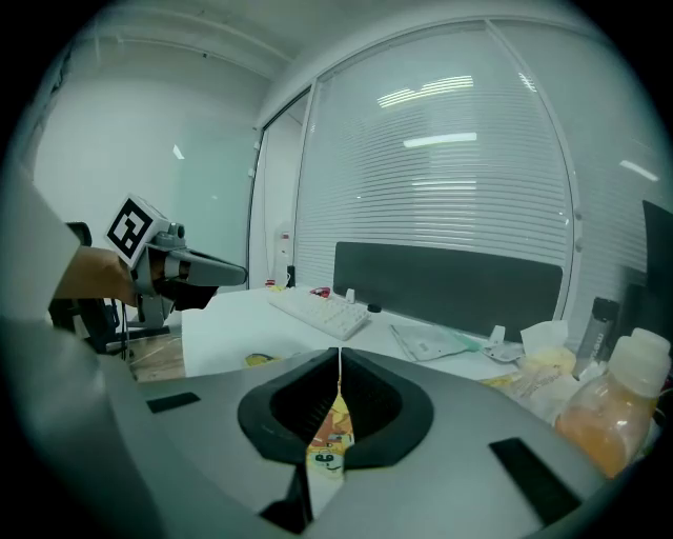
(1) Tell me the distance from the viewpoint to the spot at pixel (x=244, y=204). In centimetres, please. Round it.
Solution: 149 cm
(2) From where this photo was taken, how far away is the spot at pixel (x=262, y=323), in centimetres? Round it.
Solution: 42 cm
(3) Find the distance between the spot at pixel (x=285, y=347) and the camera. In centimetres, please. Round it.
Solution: 33 cm
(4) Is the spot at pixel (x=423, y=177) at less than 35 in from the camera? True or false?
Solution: True
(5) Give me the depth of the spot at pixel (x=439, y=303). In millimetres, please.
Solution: 449 mm
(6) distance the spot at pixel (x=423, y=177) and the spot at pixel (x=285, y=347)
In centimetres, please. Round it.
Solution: 69 cm
